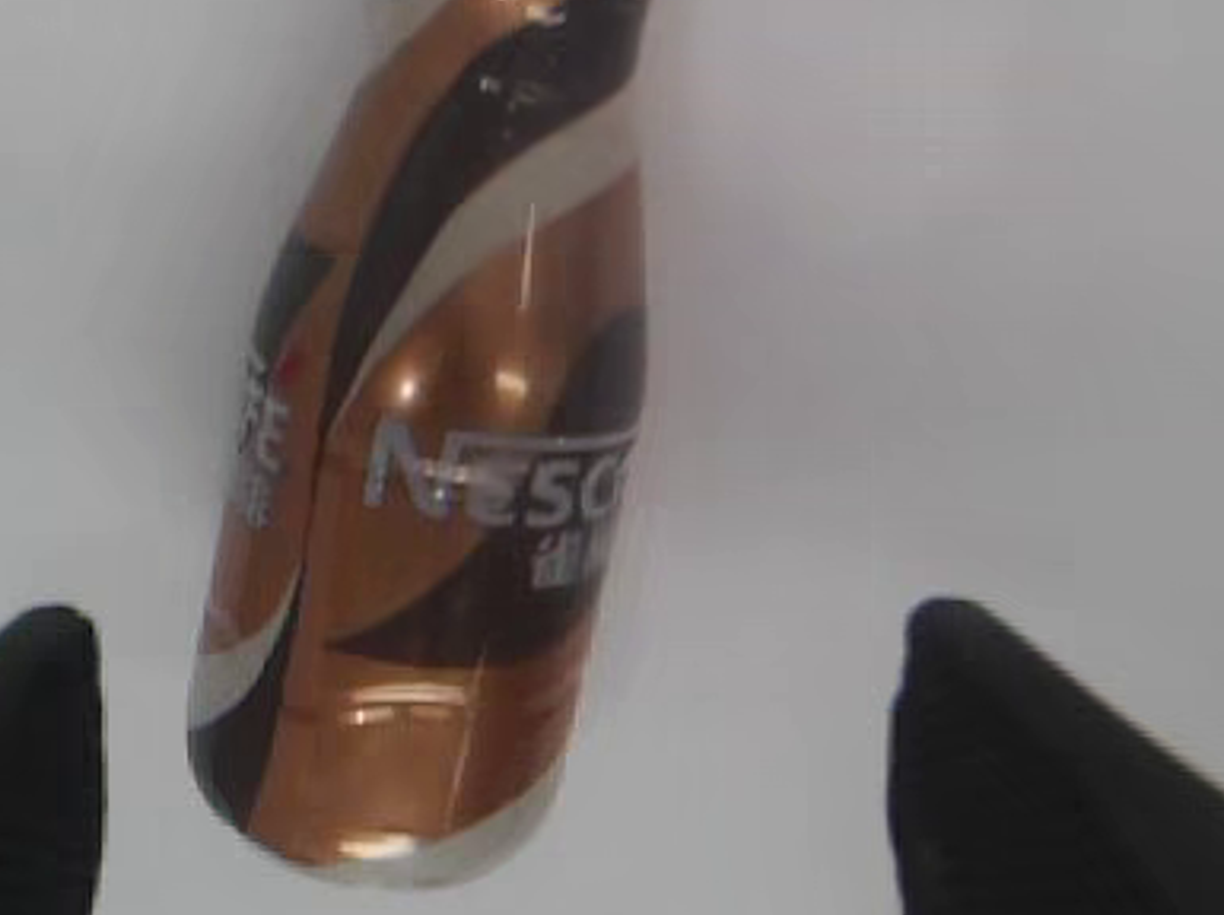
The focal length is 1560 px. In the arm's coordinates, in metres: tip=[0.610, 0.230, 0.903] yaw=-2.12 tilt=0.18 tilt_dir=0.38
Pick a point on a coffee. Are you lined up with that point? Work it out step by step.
Coffee: at (440, 274)
Where the gripper would land: (584, 377)
Offset right in the image ~ -0.019 m
Offset up in the image ~ 0.013 m
Image right, in the arm's axes = (cos(yaw), sin(yaw)) = (cos(-2.12), sin(-2.12)) = (-0.522, -0.853)
Image up, in the arm's axes = (-sin(yaw), cos(yaw)) = (0.853, -0.522)
Move = offset right * image right + offset up * image up = -0.019 * (-0.522, -0.853) + 0.013 * (0.853, -0.522) = (0.021, 0.009) m
Target = tip + move = (0.610, 0.230) + (0.021, 0.009) = (0.631, 0.239) m
Length of the move = sqrt(0.021**2 + 0.009**2) = 0.023 m
Lined up (within 0.02 m)? 0.023 >= 0.02, so no
